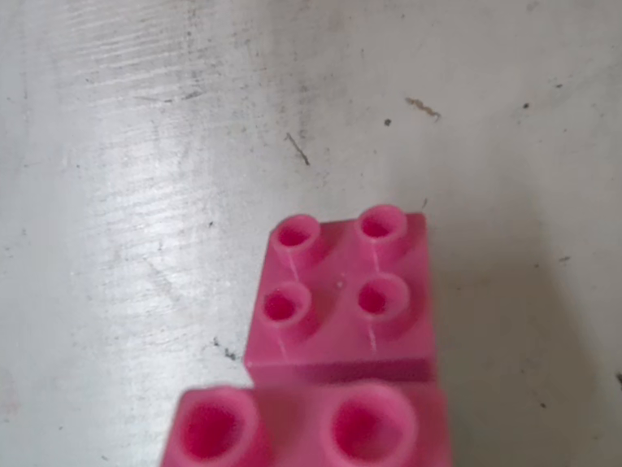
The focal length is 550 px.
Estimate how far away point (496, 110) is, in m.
0.15
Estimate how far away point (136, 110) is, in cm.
16.7
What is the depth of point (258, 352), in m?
0.09
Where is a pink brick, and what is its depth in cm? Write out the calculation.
Position in the image: (343, 303)
Opposite edges: (256, 297), (430, 293)
Size in the image = sqrt((430 - 256)^2 + (297 - 293)^2) = 174 px
Real size ≈ 2.8 cm
Distance = focal length * real size / size in the image = 550 * 2.8 / 174 = 8.9 cm
